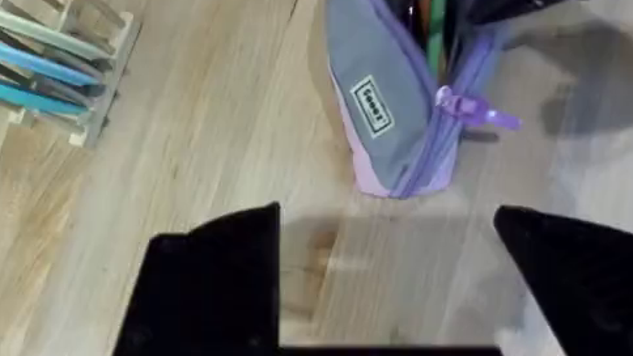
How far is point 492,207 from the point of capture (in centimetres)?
36.6

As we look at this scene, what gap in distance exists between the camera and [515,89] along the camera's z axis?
0.38 meters

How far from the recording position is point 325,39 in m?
0.40

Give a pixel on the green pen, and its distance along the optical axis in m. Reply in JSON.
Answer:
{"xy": [440, 18], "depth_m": 0.323}

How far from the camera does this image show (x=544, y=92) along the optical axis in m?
0.38

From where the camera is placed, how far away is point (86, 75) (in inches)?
14.19

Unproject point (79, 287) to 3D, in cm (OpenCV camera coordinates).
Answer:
(-20.1, 9.2, 38.9)

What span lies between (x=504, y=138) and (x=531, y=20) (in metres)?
0.10

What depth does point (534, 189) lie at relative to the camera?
1.196 ft

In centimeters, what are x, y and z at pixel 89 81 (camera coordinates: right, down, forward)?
(-18.0, -7.6, 36.6)

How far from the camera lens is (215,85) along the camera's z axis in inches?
16.02

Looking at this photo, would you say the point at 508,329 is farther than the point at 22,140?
No

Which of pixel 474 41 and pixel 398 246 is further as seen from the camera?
pixel 398 246

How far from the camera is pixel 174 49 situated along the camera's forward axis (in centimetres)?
41.7

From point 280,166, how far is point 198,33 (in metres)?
0.14

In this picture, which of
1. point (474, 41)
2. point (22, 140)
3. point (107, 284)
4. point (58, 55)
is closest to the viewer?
point (474, 41)

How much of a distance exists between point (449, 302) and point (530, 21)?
0.23 m

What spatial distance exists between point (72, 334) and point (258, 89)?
0.26m
